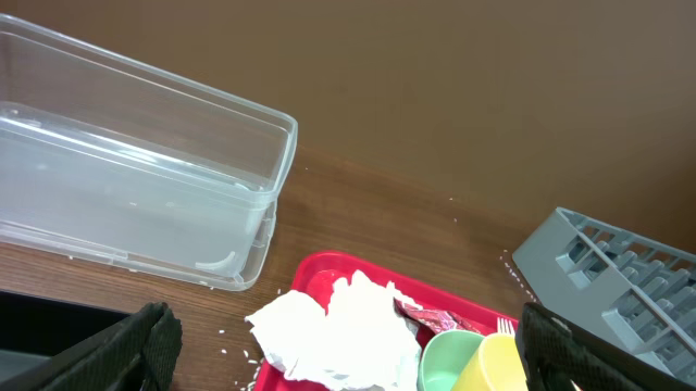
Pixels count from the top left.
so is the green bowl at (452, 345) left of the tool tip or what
Nope
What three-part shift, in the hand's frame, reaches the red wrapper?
Shift 8.8 cm to the right, 18.2 cm down and 17.8 cm forward.
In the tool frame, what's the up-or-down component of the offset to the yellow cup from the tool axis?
Roughly 16.0 cm down.
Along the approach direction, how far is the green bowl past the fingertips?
About 14.1 cm.
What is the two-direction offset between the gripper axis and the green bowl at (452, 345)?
To center the green bowl at (452, 345) on the tool axis, the gripper moves 8.9 cm to the right and 17.2 cm down.
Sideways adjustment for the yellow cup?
Roughly 11.4 cm to the right.
